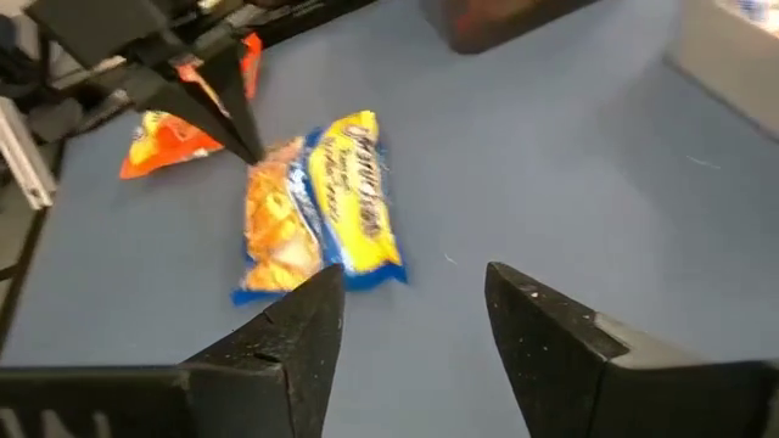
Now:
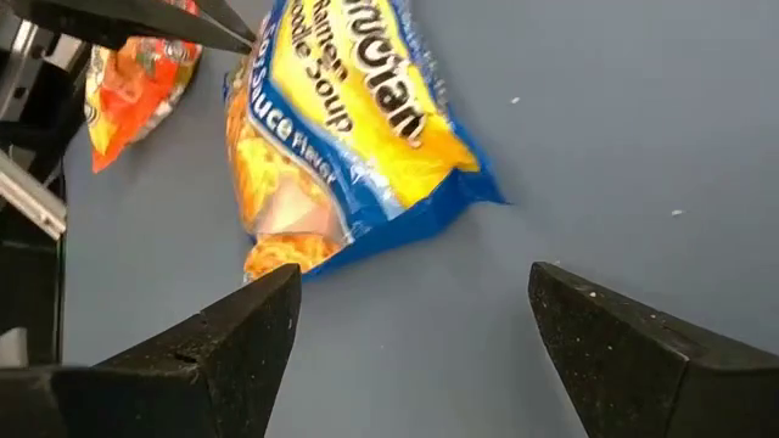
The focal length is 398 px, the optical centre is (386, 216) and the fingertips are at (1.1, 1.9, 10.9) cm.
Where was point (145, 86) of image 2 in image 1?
[195, 135]
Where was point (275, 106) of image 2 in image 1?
[307, 196]
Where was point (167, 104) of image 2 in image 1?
[205, 151]
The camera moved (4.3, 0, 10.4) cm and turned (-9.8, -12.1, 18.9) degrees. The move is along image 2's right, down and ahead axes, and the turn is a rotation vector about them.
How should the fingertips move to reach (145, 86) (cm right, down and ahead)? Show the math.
Match in image 1: (195, 135)
Lens distortion: small
Without the rotation = (195, 135) rotated by (9.8, 12.1, -18.9) degrees = (259, 123)
Disparity in x = 259 - 145 = 114 px
Pixels from centre = 259 - 386 = -127 px
Depth = (focal length * move right - pixels from centre * move ahead) / disparity = (398 * 4.3 - (-127) * 10.4) / 114 = (1711.4 - (-1320.8)) / 114 = 3032.2 / 114 = 26.6 cm
Right of the camera ~ -16.3 cm
Down from the camera ~ -8.7 cm
Offset = (right, down, depth) - fingertips = (-16.3, -8.7, 26.6) - (1.1, 1.9, 10.9) = (-17.4, -10.6, 15.7) cm
Between the fingers? no
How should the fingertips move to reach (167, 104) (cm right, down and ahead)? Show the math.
Match in image 1: (205, 151)
Lens distortion: small
Without the rotation = (205, 151) rotated by (9.8, 12.1, -18.9) degrees = (273, 134)
Disparity in x = 273 - 167 = 106 px
Pixels from centre = 273 - 386 = -113 px
Depth = (focal length * move right - pixels from centre * move ahead) / disparity = (398 * 4.3 - (-113) * 10.4) / 106 = (1711.4 - (-1175.2)) / 106 = 2886.6 / 106 = 27.2 cm
Right of the camera ~ -15.1 cm
Down from the camera ~ -7.8 cm
Offset = (right, down, depth) - fingertips = (-15.1, -7.8, 27.2) - (1.1, 1.9, 10.9) = (-16.2, -9.7, 16.3) cm
Between the fingers? no
